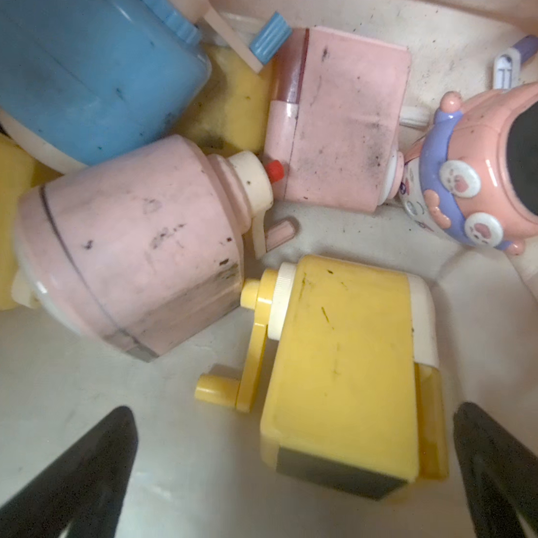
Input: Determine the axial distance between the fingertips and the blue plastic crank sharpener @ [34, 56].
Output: 2.3 inches.
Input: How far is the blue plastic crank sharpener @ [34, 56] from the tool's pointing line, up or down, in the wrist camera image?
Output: Up: 3.6 inches.
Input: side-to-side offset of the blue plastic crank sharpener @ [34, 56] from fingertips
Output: Left: 3.4 inches.
